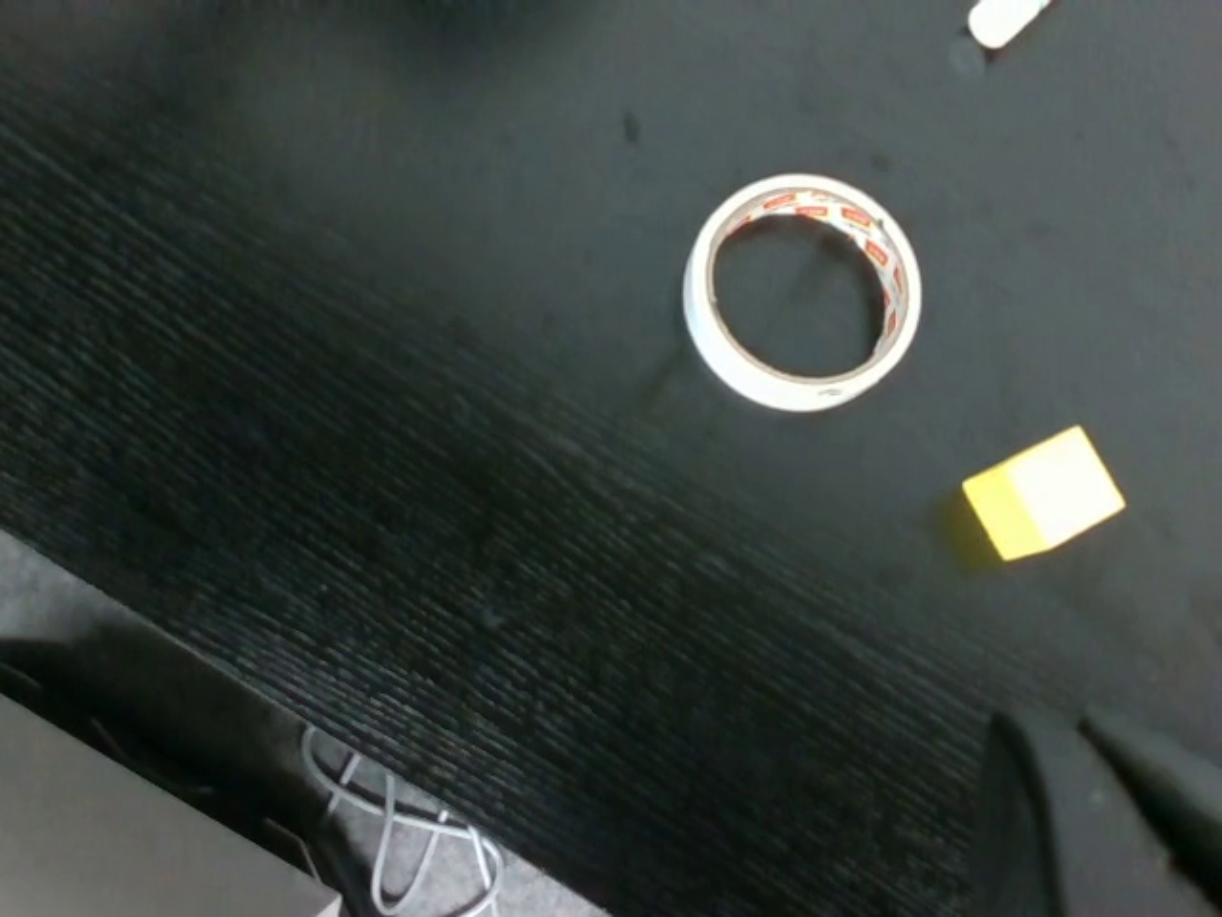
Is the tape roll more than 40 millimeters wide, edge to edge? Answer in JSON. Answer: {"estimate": true}
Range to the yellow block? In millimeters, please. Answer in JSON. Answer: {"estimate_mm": 439}
